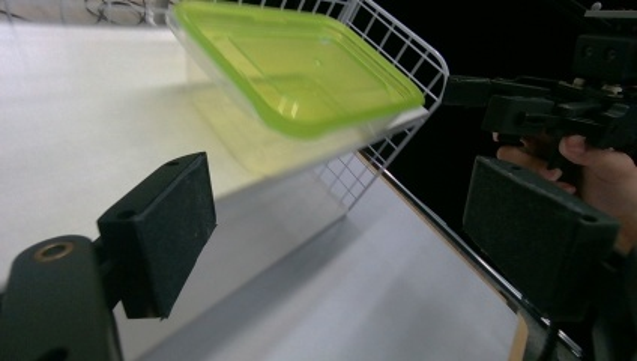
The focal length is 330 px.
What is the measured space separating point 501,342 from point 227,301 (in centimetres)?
40.7

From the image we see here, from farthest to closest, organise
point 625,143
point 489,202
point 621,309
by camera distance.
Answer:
1. point 625,143
2. point 489,202
3. point 621,309

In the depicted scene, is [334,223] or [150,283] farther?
[334,223]

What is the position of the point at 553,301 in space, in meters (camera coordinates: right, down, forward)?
(0.054, 0.028, 0.075)

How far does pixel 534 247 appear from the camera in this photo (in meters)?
0.08

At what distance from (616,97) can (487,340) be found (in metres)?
0.38

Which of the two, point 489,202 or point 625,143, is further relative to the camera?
point 625,143

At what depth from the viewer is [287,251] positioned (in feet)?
1.30

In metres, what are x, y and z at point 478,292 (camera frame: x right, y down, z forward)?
(0.260, 0.181, 0.527)

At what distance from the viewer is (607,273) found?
0.07 metres

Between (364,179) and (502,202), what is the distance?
0.49m

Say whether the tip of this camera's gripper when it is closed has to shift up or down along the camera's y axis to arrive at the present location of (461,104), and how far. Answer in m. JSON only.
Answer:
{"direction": "up", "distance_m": 0.057}

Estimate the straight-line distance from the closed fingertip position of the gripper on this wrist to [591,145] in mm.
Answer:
209

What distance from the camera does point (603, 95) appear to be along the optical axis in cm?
23.1

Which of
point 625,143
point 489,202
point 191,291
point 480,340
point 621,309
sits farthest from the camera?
point 480,340

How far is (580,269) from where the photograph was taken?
7.1 centimetres

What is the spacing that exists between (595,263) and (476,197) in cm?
3.5

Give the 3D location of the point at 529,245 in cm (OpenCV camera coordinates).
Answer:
(5.3, 1.6, 8.1)

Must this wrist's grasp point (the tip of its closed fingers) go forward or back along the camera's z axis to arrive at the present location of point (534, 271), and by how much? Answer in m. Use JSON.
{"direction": "back", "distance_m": 0.028}

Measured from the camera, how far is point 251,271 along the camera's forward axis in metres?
0.36

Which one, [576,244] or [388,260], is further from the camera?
[388,260]

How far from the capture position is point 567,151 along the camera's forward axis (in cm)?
22.0

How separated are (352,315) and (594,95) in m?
0.32

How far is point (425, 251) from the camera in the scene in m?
0.53

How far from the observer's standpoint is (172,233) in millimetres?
76

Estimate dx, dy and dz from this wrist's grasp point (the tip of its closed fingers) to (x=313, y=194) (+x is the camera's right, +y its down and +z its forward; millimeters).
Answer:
(-13, 25, 374)
